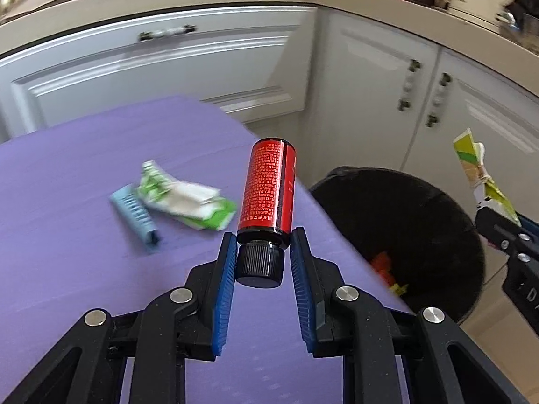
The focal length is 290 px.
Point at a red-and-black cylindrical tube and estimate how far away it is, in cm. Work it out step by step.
Location: (265, 221)
Opposite edges: (241, 208), (291, 217)
Size in pixels = √((291 − 241)² + (217 − 208)²) = 51 px
Real size ≈ 2.2 cm
Distance from the camera = focal length × real size ÷ size in pixels = 290 × 2.2 ÷ 51 = 12.5 cm
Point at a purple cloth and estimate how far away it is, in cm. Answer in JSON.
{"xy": [26, 191], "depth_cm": 23.7}
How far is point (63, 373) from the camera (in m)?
0.04
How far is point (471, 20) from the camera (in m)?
0.47
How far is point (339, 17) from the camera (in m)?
0.63
